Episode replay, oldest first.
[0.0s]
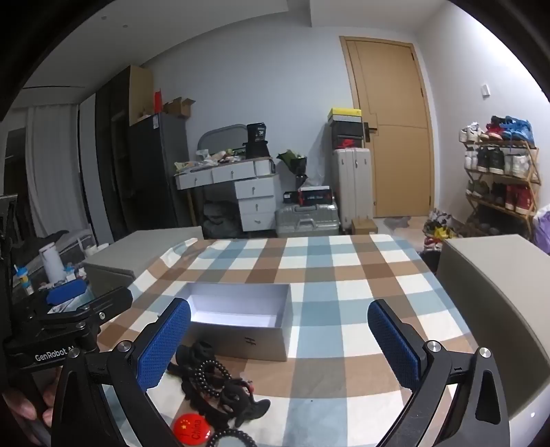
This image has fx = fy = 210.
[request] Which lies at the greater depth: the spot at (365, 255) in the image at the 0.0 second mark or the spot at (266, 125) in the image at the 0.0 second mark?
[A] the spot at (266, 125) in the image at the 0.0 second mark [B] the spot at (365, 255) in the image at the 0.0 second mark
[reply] A
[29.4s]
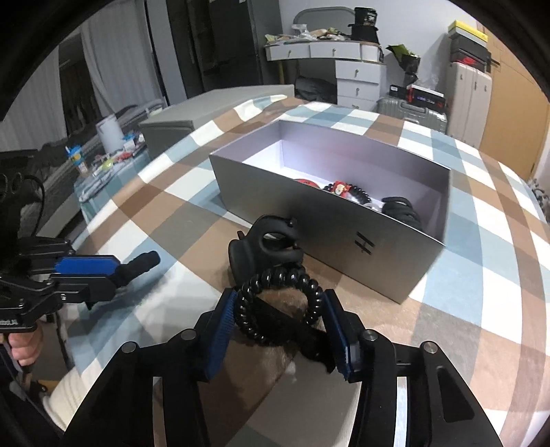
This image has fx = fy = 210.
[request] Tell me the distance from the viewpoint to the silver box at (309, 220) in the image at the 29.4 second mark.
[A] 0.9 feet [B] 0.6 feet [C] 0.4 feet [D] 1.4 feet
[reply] C
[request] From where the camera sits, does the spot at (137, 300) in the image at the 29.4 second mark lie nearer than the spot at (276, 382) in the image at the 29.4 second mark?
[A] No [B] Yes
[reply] A
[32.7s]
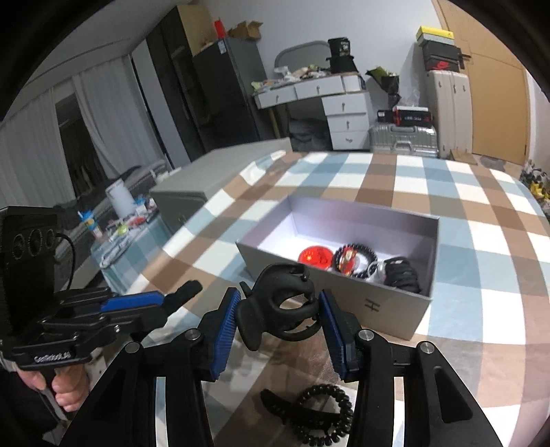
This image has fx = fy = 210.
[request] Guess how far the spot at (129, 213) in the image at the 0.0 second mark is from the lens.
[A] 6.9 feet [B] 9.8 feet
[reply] A
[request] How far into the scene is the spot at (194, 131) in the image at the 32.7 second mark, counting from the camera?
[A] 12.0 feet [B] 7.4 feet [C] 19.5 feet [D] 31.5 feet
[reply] B
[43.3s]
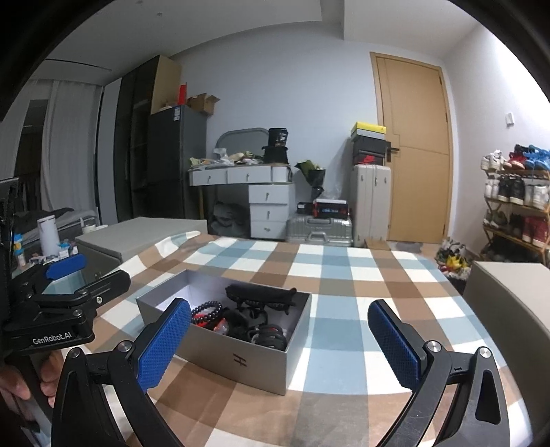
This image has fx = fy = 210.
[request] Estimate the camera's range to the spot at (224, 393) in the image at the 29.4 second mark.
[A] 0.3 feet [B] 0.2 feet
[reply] A
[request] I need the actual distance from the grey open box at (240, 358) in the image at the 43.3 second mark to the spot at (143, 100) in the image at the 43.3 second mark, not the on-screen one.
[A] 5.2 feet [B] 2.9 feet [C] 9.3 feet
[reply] C
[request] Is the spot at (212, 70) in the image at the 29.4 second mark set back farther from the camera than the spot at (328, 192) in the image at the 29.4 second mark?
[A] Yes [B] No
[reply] A
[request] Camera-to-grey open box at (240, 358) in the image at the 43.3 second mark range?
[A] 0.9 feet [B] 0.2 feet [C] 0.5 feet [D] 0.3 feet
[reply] C
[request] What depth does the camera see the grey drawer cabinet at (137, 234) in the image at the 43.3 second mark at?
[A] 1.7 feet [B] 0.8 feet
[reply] A
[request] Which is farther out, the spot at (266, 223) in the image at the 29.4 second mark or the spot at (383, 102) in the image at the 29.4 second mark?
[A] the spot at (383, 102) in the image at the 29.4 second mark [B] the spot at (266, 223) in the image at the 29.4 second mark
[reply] A
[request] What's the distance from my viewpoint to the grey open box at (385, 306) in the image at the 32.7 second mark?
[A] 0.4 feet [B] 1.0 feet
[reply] A
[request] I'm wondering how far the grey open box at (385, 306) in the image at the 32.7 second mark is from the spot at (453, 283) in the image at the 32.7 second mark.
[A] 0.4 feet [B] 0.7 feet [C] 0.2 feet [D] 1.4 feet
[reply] A
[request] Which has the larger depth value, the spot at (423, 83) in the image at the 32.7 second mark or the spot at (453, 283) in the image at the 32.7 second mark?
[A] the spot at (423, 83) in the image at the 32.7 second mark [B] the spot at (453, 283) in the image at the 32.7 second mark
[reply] A
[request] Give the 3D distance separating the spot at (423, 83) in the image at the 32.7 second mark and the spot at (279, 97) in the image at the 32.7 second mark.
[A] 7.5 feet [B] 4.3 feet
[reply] B
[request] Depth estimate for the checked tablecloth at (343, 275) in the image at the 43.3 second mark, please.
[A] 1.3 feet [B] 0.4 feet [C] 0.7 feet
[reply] A
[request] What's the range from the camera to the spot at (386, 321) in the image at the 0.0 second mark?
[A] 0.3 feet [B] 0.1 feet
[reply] A
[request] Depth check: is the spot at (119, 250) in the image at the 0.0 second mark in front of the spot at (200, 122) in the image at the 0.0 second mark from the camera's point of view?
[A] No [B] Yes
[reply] B
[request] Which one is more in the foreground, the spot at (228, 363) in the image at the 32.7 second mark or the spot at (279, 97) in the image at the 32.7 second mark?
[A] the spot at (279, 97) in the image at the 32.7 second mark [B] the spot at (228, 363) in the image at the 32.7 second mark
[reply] B
